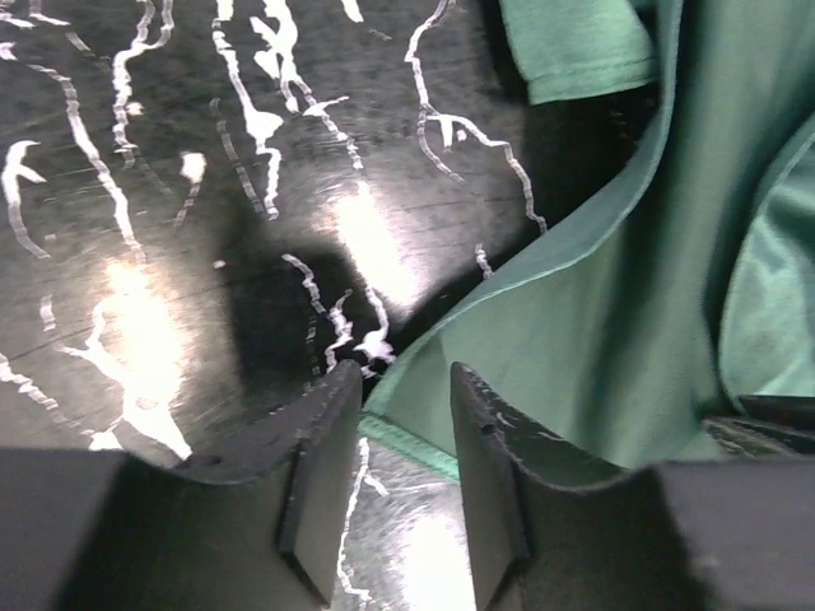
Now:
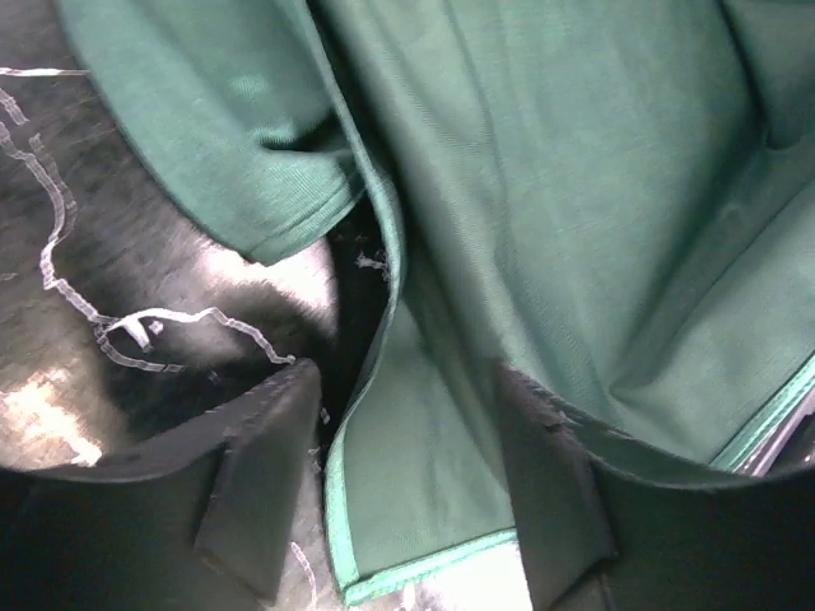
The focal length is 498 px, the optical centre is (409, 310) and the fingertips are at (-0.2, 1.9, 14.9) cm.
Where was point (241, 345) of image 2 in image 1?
[511, 187]
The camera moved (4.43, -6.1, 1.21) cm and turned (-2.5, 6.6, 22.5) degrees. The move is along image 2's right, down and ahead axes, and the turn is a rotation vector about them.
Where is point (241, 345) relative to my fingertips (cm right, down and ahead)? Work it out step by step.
Same point in image 1: (511, 187)
Lens distortion: small
Without the rotation = (511, 187) rotated by (2.5, -6.6, -22.5) degrees = (396, 147)
Parallax in y = 147 - 345 = -198 px
Pixels from centre = 147 - 310 = -163 px
Depth = (focal length * move down - pixels from centre * move ahead) / parallax = (498 * (-6.1) - (-163) * 1.21) / (-198) = (-3037.8 - (-197.23)) / (-198) = -2840.57 / (-198) = 14.3 cm
Right of the camera = (x - centre x) * depth / focal length = (241 - 409) * 14.3 / 498 = -4.8 cm
Down from the camera = (y - centre y) * depth / focal length = (345 - 310) * 14.3 / 498 = 1.0 cm
From the fingertips = (right, down, depth) - fingertips = (-4.8, 1.0, 14.3) - (-0.2, 1.9, 14.9) = (-4.6, -0.9, -0.6) cm
If I closed now, would that point be between the fingertips? maybe
